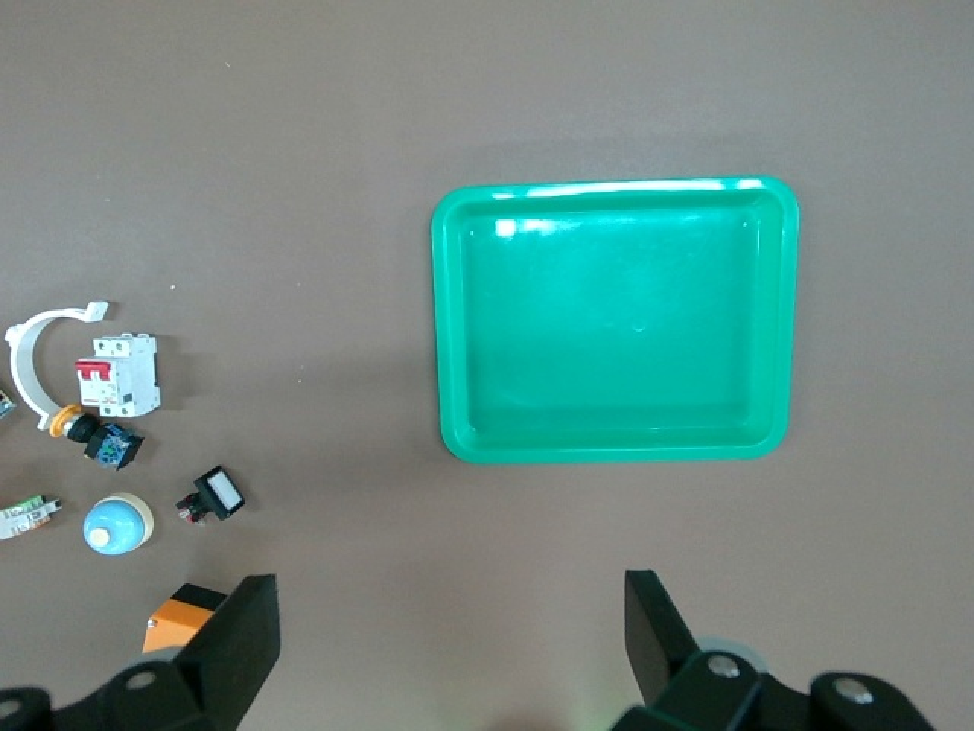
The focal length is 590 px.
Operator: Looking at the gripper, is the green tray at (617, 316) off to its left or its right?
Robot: Right
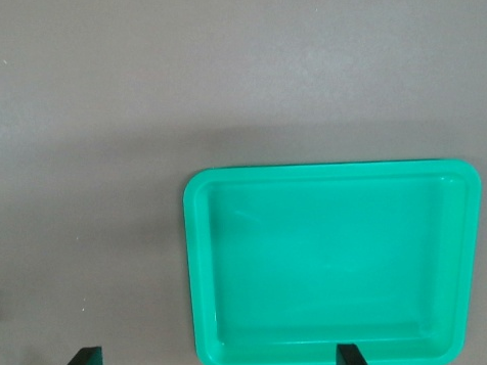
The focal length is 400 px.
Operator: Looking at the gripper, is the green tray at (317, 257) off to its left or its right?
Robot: Right
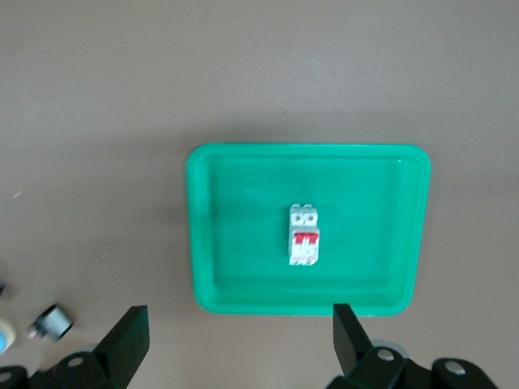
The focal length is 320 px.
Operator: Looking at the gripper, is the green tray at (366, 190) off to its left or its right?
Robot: Right
